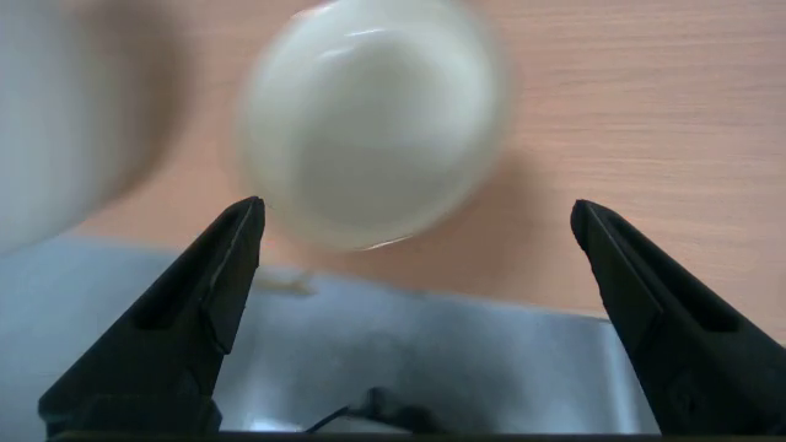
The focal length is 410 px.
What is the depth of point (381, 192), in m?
0.226
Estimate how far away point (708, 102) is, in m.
0.202
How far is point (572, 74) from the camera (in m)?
0.225
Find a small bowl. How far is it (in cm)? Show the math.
Pixel: (367, 123)
Edges: (238, 125), (504, 125)
Size in the image = 504 - 238 = 266 px
True size ~ 17.1 cm
Distance from the camera = focal length * true size / size in the image = 410 * 17.1 / 266 = 26.4 cm
